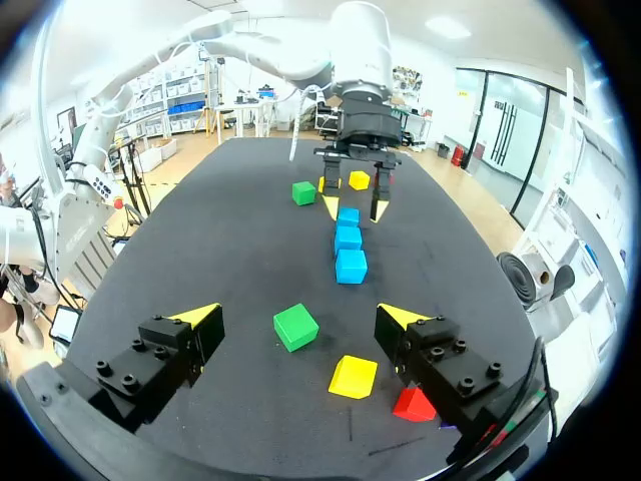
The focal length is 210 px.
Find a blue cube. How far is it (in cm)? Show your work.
Pixel: (351, 261)
Opposite edges: (351, 250), (351, 283)
Size in pixels = 283 - 250 = 33 px
Real size ≈ 3.9 cm
Distance = focal length · real size / size in pixels = 210 · 3.9 / 33 = 24.8 cm
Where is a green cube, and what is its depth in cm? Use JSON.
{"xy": [294, 325], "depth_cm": 17.0}
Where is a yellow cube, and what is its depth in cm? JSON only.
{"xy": [353, 381], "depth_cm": 13.1}
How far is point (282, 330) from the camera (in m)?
0.17
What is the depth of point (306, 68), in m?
0.25
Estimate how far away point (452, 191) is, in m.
2.38
